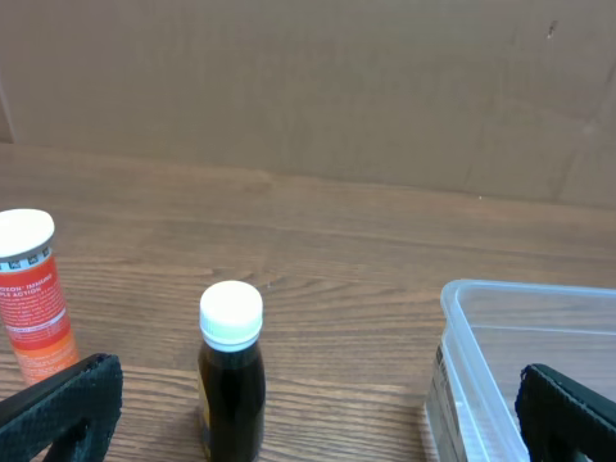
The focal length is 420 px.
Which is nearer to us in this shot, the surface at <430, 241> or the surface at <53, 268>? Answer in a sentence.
The surface at <53, 268> is closer.
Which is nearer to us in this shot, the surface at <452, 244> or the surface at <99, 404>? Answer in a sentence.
The surface at <99, 404> is closer.
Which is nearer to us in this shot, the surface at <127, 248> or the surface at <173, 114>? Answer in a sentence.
The surface at <127, 248> is closer.
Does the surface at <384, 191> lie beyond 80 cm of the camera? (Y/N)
N
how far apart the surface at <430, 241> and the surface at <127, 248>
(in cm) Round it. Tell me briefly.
Just about 33 cm.
